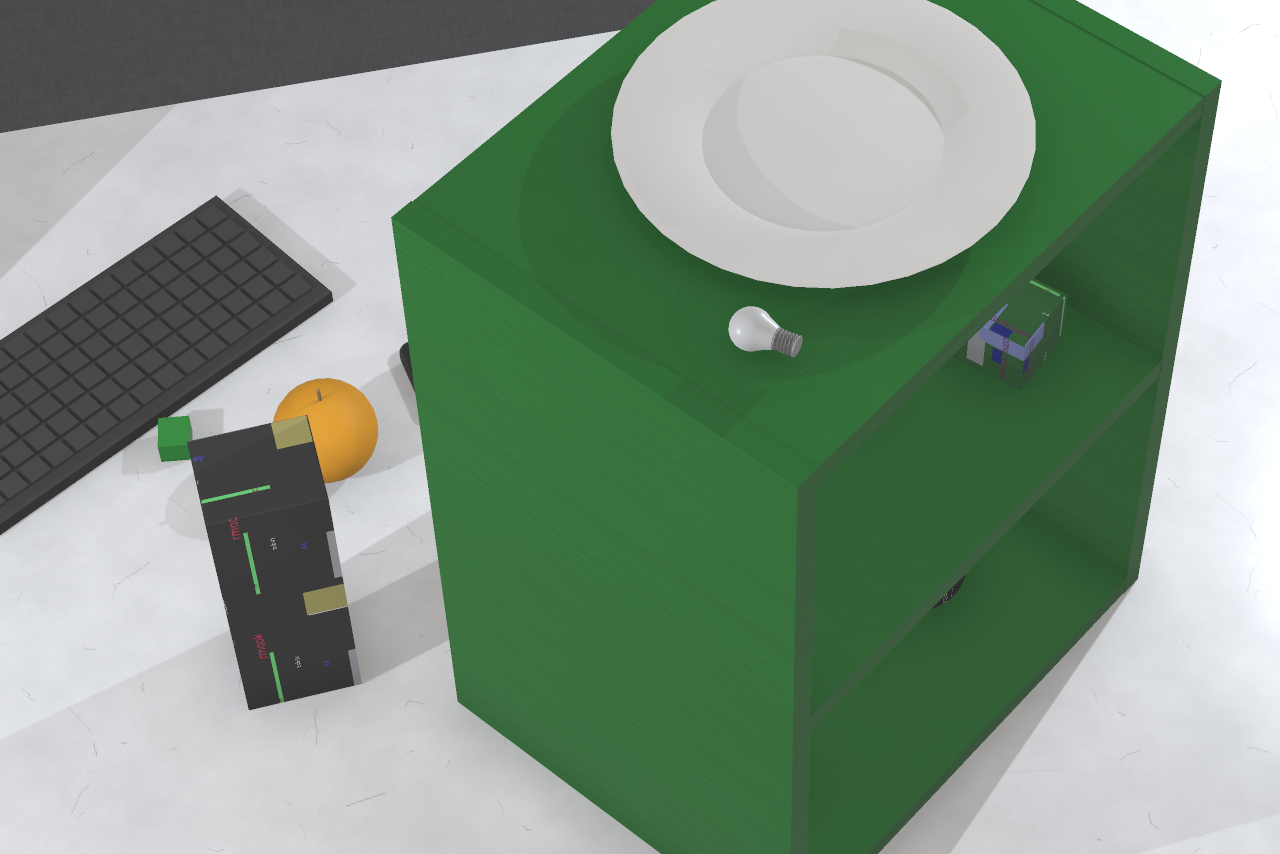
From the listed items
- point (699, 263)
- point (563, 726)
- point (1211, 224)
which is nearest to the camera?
point (699, 263)

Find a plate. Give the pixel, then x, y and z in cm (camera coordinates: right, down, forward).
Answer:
(823, 138), at (9.7, -15.2, 162.8)

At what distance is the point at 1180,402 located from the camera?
210.1 centimetres

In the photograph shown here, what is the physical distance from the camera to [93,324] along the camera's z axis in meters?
2.152

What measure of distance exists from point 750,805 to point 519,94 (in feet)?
2.391

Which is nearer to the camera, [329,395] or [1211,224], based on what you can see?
[329,395]

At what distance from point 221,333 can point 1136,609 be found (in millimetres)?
655

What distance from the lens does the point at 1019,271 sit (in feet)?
5.158

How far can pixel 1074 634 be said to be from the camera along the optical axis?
196.9 centimetres

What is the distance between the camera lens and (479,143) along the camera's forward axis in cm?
227.1

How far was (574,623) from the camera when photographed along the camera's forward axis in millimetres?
1769

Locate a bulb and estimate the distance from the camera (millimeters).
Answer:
(761, 332), 1529 millimeters

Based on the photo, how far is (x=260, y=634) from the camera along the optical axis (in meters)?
1.908

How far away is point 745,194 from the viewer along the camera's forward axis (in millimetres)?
1605

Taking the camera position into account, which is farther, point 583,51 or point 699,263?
point 583,51

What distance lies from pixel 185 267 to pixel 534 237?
643mm

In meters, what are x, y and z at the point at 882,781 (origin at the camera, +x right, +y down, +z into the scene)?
(0.150, 0.219, 1.905)

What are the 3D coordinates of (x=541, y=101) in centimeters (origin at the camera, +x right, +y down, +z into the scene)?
(-5.3, -17.5, 165.6)

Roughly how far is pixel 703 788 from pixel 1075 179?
1.405ft
